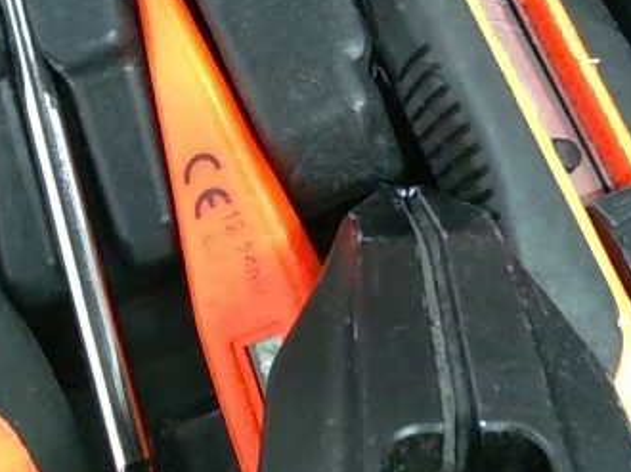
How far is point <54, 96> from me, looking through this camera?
Somewhere near 103 millimetres.
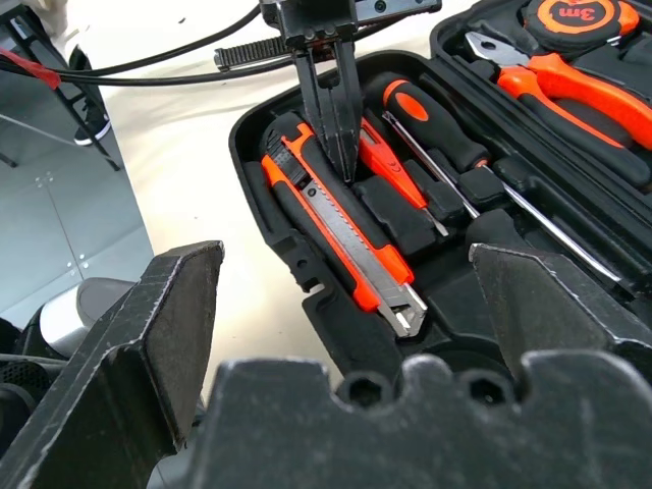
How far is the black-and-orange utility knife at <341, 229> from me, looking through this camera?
Somewhere near 209 millimetres.
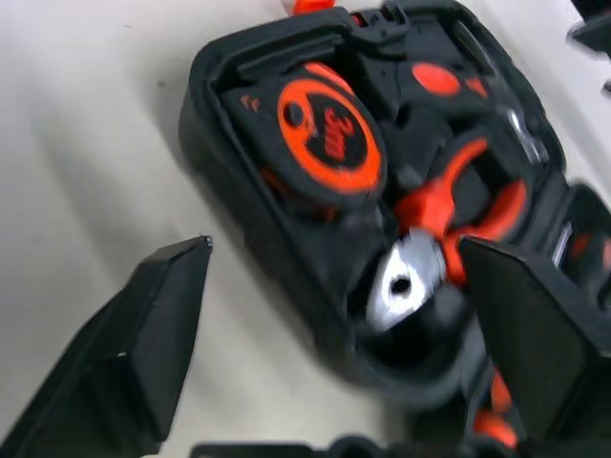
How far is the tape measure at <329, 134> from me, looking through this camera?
Somewhere near 139 millimetres.
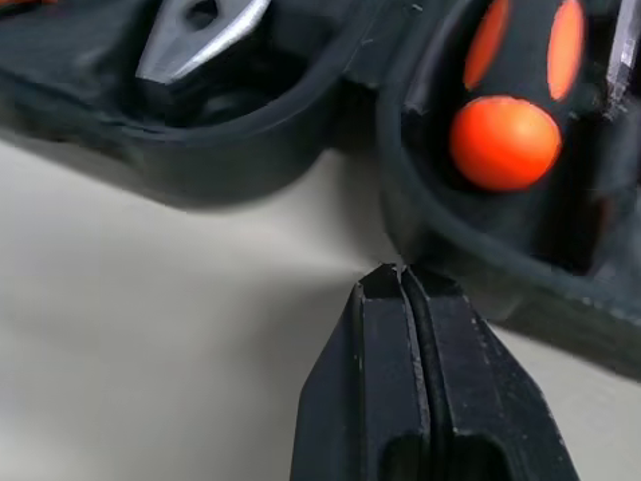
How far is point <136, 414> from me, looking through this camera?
Somewhere near 95 millimetres.
